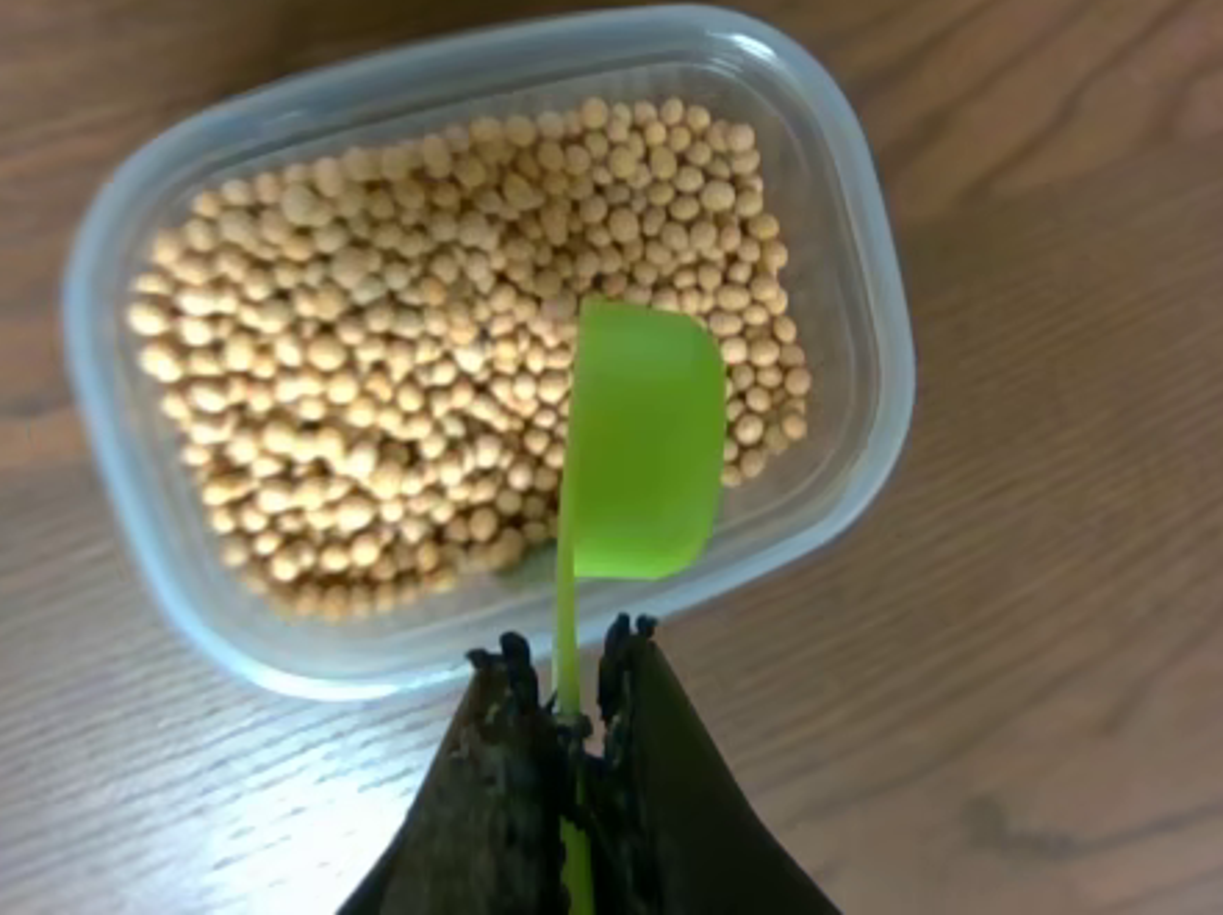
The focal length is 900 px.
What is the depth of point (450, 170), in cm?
19.0
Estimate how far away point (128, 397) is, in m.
0.163
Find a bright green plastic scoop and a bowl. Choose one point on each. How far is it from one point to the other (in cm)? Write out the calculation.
Bright green plastic scoop: pixel (647, 389), depth ~ 12.6 cm
Bowl: pixel (703, 54), depth ~ 18.3 cm
Offset in the image plane ~ 7.2 cm
Depth offset = 18.3 - 12.6 = 5.7 cm
Total distance = sqrt(offset in the image plane**2 + depth offset**2) = sqrt(7.2**2 + 5.7**2) = 9.2 cm
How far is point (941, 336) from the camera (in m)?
0.274
